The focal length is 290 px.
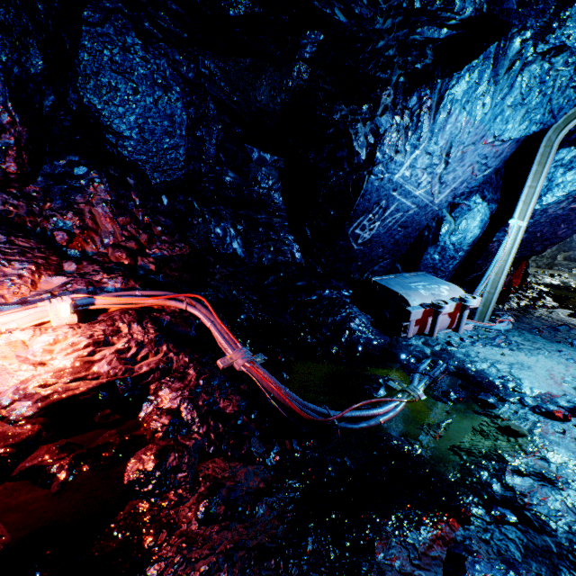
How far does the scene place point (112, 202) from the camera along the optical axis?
3.98 m

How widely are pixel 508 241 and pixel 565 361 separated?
6.77 feet

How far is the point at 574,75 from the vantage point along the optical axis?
146 inches

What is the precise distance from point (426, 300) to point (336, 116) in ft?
10.3

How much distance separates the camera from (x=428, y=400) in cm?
318

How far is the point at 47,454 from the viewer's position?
6.39 ft

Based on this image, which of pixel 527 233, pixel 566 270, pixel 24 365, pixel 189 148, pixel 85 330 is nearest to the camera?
pixel 24 365

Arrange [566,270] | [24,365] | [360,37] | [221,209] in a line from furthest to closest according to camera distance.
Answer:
1. [566,270]
2. [221,209]
3. [360,37]
4. [24,365]

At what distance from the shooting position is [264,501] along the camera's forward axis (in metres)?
1.82

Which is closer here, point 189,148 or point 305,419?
point 305,419

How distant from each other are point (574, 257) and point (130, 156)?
22.3 metres

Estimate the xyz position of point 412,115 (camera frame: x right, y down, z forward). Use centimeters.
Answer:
(168, -233, 389)

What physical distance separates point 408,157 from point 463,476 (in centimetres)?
404

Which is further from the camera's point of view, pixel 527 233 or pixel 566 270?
pixel 566 270

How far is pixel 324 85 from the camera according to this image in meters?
3.61

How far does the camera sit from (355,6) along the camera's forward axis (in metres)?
2.36

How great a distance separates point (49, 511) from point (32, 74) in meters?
4.23

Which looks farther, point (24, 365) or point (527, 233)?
point (527, 233)

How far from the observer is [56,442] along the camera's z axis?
80.9 inches

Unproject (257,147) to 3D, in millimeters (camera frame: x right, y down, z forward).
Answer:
(-468, -2187, 4473)

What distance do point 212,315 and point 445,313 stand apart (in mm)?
3862

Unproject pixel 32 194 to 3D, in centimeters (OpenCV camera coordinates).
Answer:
(-324, -118, 365)

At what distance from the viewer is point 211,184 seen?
180 inches
